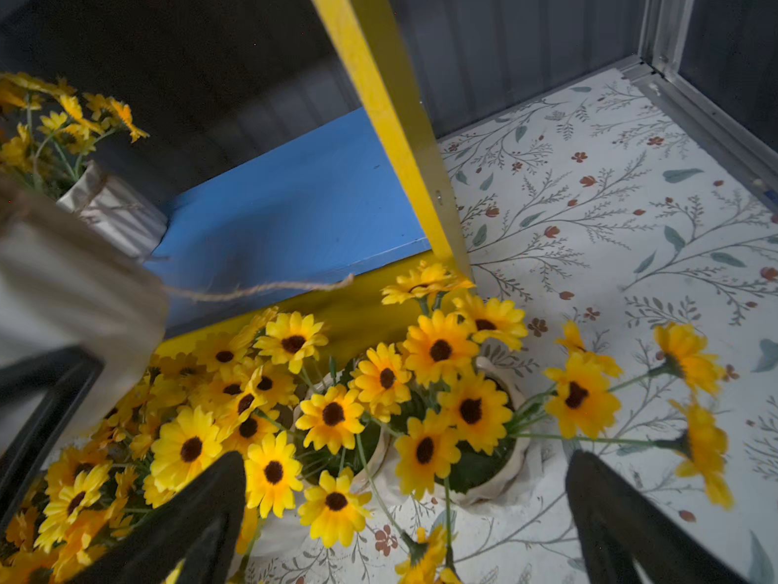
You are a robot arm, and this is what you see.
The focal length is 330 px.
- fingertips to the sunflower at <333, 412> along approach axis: 3.1 inches.
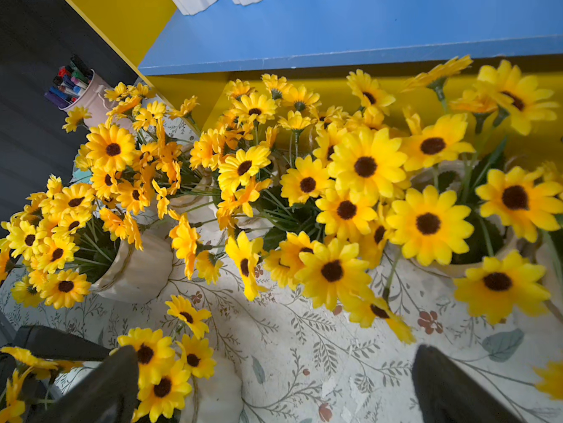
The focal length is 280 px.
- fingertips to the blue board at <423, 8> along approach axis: 7.0 inches.
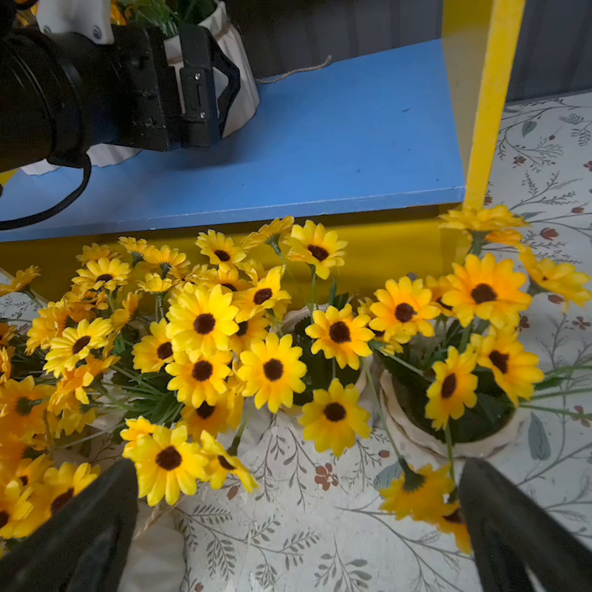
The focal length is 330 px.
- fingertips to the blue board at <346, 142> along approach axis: 8.8 inches.
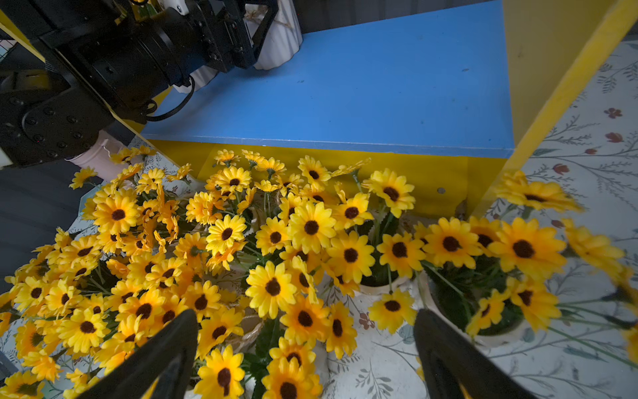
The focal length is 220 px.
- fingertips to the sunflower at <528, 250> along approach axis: 2.0 inches.
